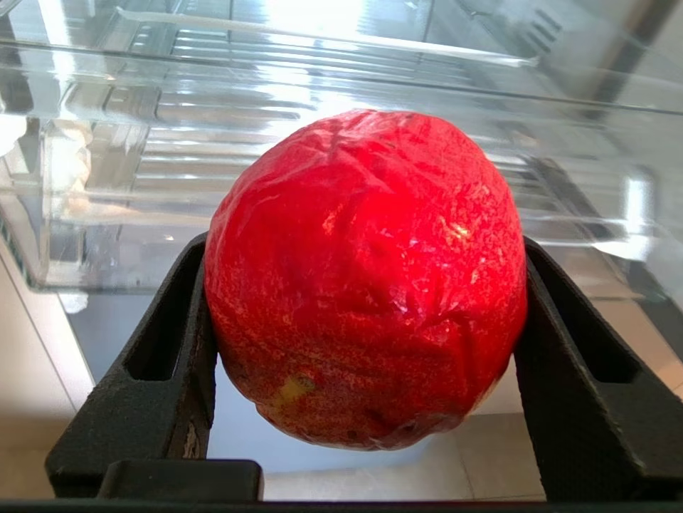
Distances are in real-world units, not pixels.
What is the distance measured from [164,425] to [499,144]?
361 millimetres

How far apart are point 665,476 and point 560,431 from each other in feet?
0.070

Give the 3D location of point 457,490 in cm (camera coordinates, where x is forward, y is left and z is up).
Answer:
(100.4, -24.9, -50.8)

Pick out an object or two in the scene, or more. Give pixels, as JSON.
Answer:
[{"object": "fridge drawer", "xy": [80, 177]}]

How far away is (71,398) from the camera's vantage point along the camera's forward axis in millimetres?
774

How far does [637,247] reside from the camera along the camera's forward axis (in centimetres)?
33.7

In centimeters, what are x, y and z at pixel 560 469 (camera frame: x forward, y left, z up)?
(8.4, -3.9, -3.8)

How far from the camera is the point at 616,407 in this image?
0.073m

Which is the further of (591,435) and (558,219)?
(558,219)

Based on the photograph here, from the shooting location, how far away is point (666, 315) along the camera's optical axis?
340 millimetres

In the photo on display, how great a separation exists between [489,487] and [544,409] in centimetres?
109.5

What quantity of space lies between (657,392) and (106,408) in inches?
3.48

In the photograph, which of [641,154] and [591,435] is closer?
[591,435]

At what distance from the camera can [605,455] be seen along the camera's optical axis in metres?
0.071

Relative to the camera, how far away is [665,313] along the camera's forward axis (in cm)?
34.0

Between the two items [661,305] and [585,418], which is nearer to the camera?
[585,418]

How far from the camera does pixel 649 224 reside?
328 millimetres

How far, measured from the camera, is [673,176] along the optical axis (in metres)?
0.311
